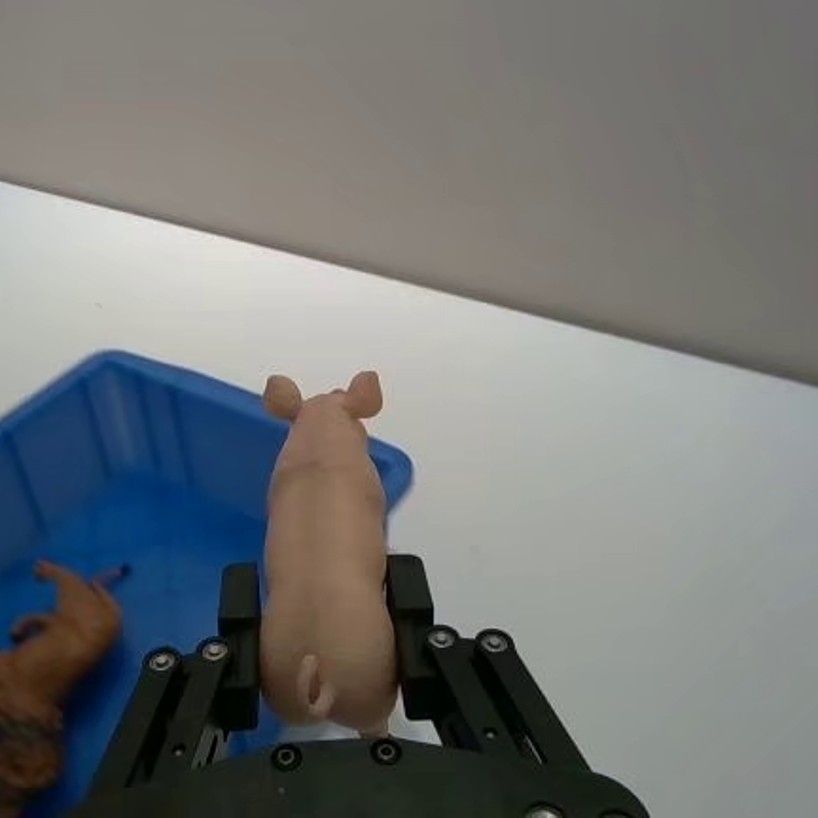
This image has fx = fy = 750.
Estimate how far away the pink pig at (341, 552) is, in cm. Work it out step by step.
True span ≈ 2.6 cm
Edges: (266, 552), (385, 552)
Apparent span = 385 − 266 = 119 px
Depth = focal length × true span ÷ apparent span = 750 × 2.6 ÷ 119 = 16.4 cm
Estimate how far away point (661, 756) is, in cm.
27.1
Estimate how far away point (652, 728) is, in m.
0.280
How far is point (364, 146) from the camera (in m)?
0.535
